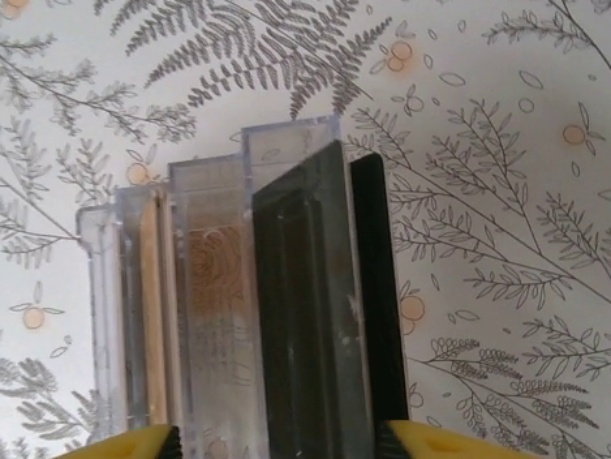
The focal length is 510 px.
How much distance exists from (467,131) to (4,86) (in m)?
0.208

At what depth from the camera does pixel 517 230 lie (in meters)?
0.212

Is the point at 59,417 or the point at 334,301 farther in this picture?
the point at 59,417

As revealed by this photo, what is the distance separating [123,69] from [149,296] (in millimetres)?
121

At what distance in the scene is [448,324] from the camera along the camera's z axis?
20.8 centimetres

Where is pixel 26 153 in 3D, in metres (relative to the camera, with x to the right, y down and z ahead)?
(-0.126, -0.034, 0.223)

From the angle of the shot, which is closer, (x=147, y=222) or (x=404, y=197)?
(x=147, y=222)

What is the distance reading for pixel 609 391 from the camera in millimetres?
202

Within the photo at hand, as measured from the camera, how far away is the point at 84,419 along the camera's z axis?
206 millimetres

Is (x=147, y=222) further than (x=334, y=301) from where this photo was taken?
Yes

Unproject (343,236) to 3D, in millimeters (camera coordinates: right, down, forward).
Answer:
(7, 1, 100)

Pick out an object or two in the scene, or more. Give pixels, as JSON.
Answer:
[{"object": "clear tray", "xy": [213, 333]}, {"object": "dark card", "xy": [304, 333]}]

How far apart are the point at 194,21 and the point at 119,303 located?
13.6 cm

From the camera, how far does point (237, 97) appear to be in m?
0.223

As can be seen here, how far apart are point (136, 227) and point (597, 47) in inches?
7.90

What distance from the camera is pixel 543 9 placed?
22.5 centimetres

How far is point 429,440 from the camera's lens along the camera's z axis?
0.081 meters

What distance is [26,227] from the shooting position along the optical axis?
0.218 meters
